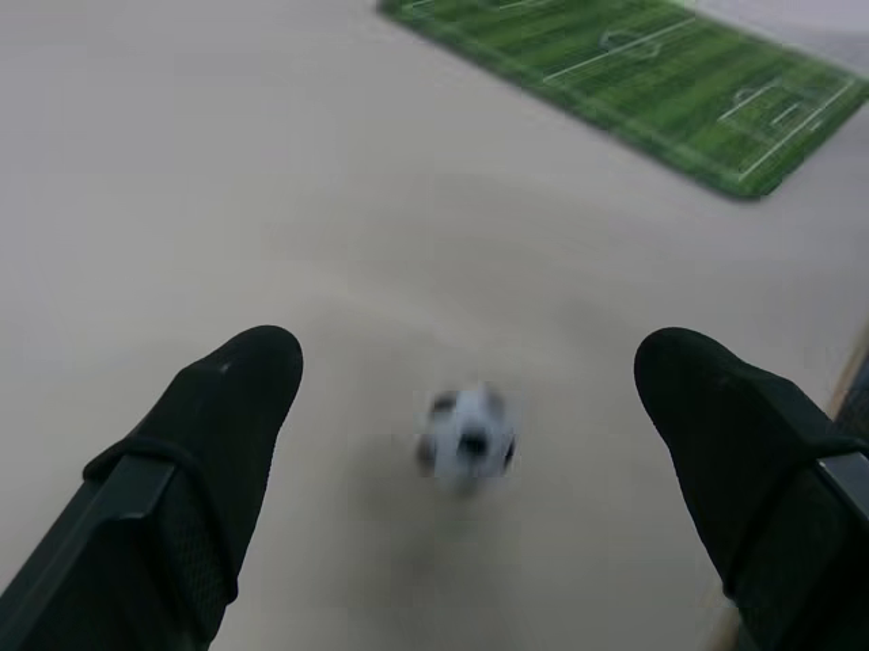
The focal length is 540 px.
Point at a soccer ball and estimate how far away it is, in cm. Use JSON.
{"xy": [466, 446], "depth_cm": 11.7}
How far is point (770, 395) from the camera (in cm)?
7.1
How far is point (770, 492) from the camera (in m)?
0.066
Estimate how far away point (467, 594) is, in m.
0.104
